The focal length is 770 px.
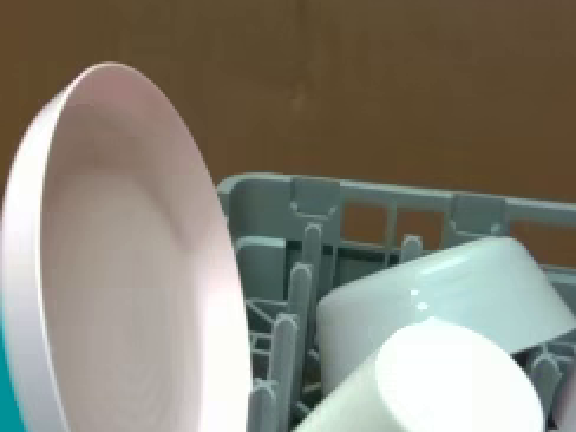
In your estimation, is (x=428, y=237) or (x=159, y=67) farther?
(x=159, y=67)

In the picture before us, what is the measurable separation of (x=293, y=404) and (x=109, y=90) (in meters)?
0.185

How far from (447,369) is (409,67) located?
36.2 centimetres

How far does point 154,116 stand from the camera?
0.310 m

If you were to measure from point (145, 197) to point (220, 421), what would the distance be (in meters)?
0.103

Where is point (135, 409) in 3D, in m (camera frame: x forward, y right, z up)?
(0.282, -0.058, -0.073)

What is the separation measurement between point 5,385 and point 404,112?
0.347m

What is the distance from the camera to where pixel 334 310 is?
0.343 metres

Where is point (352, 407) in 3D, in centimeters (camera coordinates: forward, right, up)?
(25.6, 2.1, -6.3)

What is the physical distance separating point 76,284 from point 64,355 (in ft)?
0.095

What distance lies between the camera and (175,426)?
0.306 metres

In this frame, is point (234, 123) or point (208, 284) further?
point (234, 123)

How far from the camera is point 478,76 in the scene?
57.2 centimetres

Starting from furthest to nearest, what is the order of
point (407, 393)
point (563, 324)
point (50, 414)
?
point (563, 324), point (407, 393), point (50, 414)

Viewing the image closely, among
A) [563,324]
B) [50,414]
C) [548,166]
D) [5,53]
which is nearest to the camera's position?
[50,414]

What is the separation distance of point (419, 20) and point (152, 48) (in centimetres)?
20.5

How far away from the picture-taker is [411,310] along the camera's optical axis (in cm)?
32.1

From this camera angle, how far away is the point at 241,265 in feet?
1.598

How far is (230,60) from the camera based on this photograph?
0.604 meters

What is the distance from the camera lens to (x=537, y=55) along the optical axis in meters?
0.558

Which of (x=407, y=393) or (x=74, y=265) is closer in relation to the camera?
(x=407, y=393)

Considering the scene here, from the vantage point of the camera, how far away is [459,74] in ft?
1.882

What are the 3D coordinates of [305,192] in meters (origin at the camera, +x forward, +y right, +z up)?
(0.480, 0.009, 0.014)
